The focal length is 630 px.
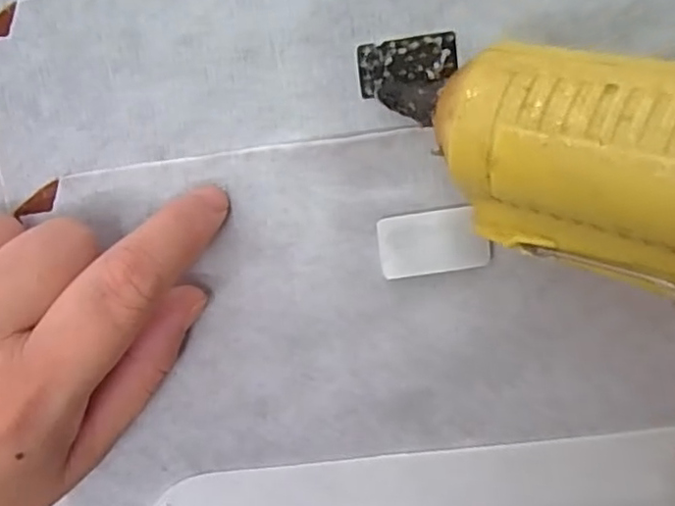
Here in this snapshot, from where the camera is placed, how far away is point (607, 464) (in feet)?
0.748

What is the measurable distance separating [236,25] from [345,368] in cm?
11.2

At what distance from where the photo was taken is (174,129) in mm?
186

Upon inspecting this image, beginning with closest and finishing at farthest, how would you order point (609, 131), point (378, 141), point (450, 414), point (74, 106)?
1. point (609, 131)
2. point (74, 106)
3. point (378, 141)
4. point (450, 414)

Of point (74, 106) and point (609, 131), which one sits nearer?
point (609, 131)

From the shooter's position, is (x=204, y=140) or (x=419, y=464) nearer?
(x=204, y=140)

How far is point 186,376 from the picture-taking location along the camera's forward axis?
0.202 metres

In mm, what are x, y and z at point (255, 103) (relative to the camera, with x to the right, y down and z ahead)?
(-26, -47, 191)

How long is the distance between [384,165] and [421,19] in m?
0.045

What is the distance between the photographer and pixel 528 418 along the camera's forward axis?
0.223m

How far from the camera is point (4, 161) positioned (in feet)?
0.563

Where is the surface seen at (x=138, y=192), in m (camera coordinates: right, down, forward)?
(-0.061, -0.019, 0.185)

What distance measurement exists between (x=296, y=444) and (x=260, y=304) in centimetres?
4.9

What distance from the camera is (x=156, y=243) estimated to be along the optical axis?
162 mm

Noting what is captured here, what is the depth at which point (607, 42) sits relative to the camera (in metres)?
0.204

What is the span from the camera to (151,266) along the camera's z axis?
158 millimetres

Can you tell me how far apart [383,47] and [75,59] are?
92mm

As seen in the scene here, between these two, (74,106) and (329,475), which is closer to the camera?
(74,106)

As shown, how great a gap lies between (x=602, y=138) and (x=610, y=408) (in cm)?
10.9

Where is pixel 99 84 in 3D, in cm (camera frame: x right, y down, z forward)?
(-7.1, -5.1, 17.5)

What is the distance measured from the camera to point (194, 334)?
7.90 inches

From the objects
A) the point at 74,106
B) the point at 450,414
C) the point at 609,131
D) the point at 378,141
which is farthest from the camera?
the point at 450,414

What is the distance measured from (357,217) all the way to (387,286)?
24 millimetres
